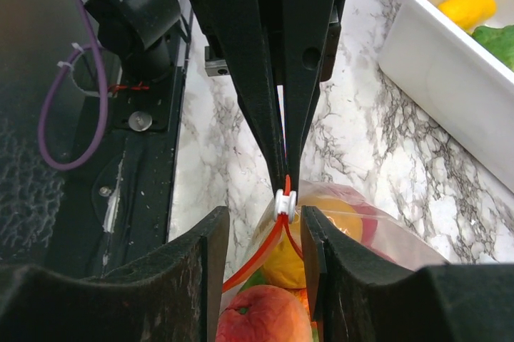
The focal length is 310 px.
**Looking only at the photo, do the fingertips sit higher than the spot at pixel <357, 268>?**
Yes.

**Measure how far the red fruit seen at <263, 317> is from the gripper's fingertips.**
I estimate 6.9 centimetres.

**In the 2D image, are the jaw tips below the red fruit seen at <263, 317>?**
No.

